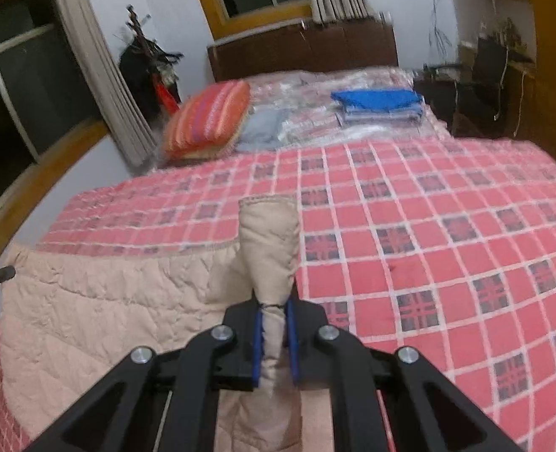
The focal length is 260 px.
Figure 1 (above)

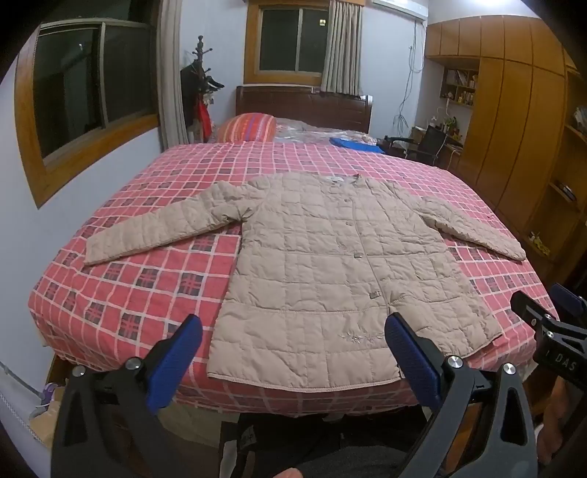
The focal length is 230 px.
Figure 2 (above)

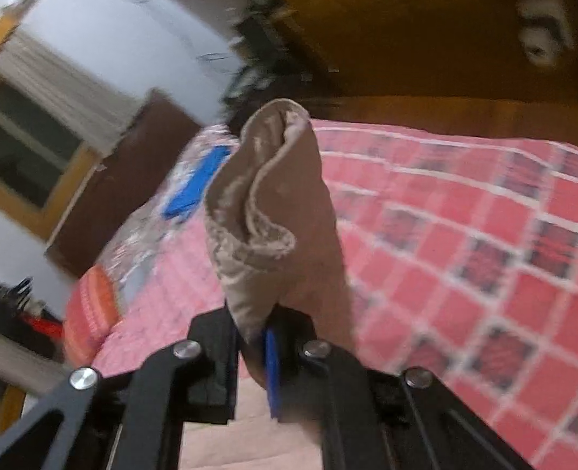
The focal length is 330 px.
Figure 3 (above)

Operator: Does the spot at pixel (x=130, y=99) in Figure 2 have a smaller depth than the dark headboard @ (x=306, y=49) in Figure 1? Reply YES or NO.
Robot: YES.
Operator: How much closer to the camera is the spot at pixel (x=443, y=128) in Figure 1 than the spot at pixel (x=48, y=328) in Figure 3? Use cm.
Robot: 108.2 centimeters.
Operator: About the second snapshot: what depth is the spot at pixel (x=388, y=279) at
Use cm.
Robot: 36.5 centimeters.
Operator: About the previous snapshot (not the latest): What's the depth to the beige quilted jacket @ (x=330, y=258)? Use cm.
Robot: 40.1 centimeters.
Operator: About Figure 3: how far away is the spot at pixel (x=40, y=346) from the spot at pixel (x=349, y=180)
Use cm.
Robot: 283.1 centimeters.
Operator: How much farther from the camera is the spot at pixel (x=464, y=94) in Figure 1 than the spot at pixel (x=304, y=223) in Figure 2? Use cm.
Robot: 73.4 centimeters.
